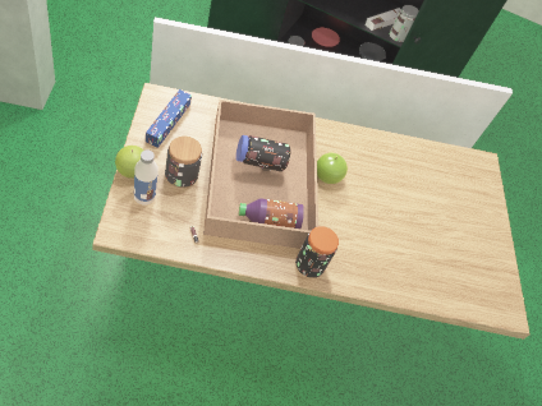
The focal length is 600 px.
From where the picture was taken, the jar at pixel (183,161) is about 1.40 meters away.
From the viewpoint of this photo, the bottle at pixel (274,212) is 1.42 meters away.
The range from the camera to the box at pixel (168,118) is 1.55 meters.
